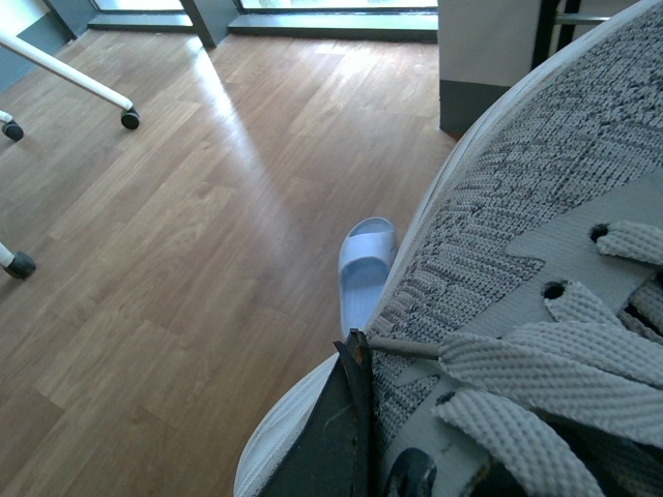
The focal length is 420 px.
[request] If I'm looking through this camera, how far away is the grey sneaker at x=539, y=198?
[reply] about 8.9 cm
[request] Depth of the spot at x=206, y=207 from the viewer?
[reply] about 105.6 cm
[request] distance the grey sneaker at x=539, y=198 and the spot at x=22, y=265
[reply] about 128.3 cm
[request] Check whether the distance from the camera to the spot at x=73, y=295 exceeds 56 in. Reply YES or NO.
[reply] NO
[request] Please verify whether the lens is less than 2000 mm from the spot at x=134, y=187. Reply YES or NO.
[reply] YES
